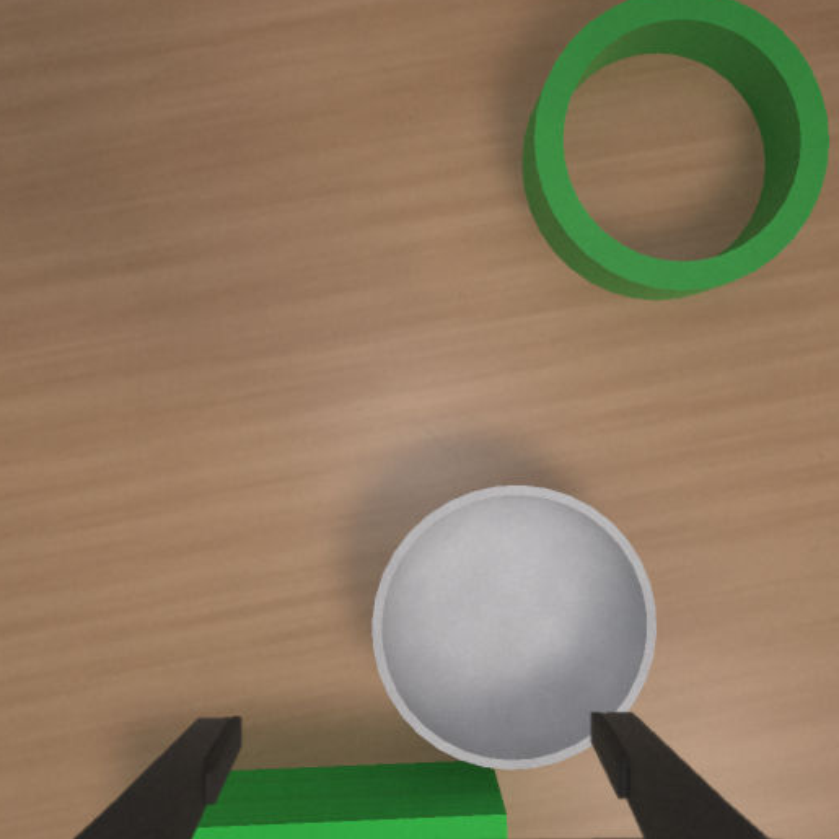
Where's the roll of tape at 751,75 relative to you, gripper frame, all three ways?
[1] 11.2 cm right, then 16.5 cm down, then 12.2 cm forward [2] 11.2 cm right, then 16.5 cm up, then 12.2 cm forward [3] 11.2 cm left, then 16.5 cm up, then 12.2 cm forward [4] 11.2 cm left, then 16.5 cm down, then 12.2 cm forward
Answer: [2] 11.2 cm right, then 16.5 cm up, then 12.2 cm forward
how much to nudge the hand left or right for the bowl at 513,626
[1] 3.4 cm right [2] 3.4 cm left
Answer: [1] 3.4 cm right
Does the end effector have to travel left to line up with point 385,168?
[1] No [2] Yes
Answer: [2] Yes
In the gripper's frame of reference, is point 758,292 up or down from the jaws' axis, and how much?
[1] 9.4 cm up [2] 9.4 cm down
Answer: [1] 9.4 cm up
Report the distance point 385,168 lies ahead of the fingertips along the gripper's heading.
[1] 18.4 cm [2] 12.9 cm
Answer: [2] 12.9 cm
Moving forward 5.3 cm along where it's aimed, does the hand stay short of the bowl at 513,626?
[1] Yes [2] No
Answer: [1] Yes
